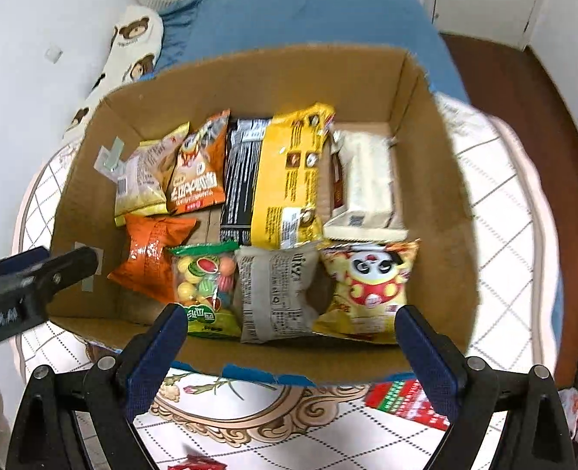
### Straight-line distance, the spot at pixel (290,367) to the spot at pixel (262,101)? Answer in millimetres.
245 millimeters

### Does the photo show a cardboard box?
yes

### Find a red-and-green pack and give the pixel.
(404,403)

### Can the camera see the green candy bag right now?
yes

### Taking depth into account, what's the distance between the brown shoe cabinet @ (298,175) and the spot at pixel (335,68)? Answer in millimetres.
I can't tell, because I don't see any brown shoe cabinet.

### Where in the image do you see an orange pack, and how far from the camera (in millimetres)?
(150,254), 228 millimeters

